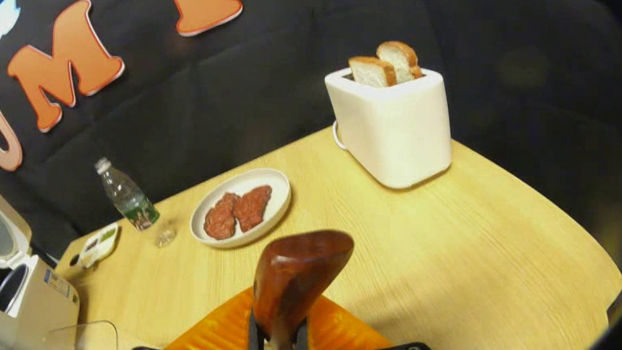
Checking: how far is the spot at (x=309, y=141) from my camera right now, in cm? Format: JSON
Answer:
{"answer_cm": 63.5}
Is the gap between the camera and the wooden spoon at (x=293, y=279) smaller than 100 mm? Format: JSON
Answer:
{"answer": true}
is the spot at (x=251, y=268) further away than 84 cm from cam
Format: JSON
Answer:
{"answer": false}
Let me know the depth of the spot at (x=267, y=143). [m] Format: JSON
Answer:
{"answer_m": 0.696}
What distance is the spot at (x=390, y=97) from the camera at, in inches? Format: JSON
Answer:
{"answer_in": 10.8}
